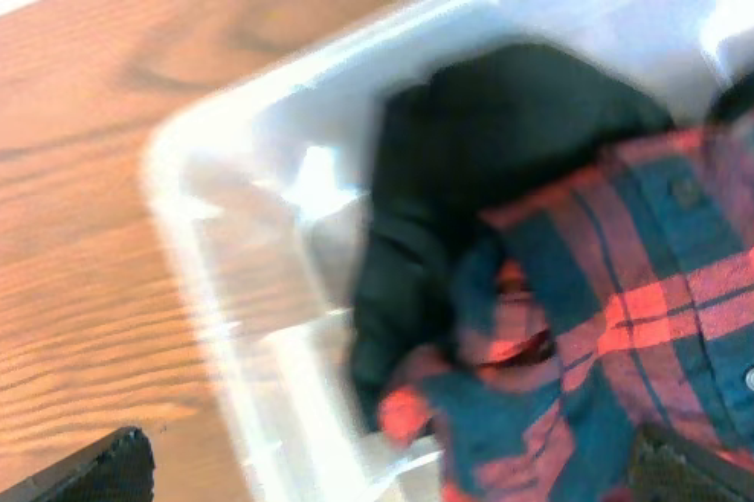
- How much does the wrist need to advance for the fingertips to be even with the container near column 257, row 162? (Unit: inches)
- Approx. 7.1 inches.
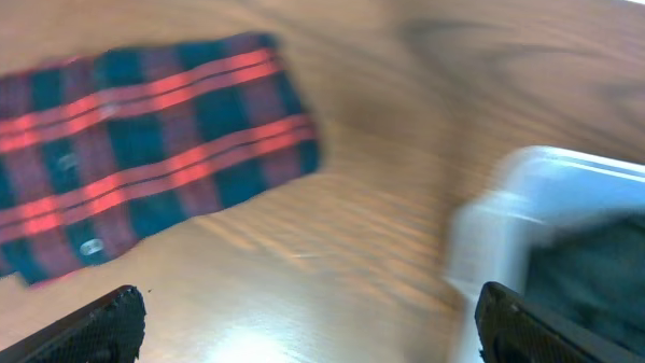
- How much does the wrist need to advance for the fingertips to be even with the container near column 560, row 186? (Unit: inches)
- Approx. 7.8 inches.
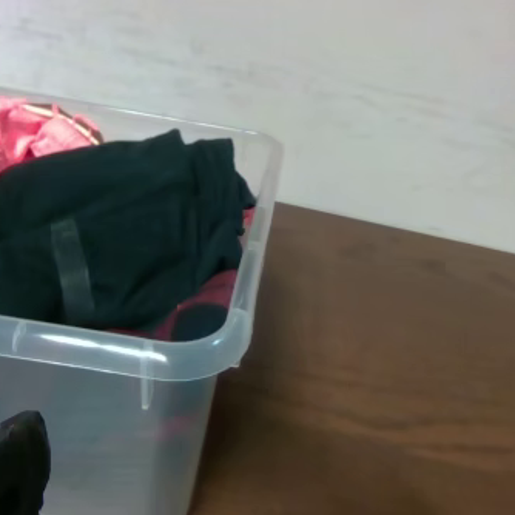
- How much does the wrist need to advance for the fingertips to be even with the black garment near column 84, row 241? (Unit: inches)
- Approx. 6.5 inches.
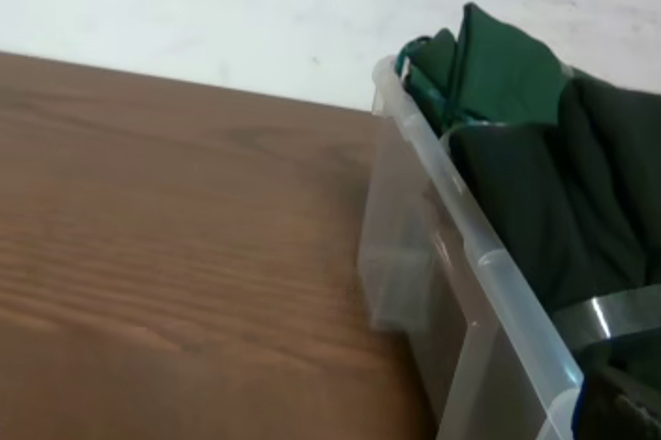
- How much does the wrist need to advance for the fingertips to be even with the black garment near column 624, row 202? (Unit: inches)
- Approx. 4.1 inches.
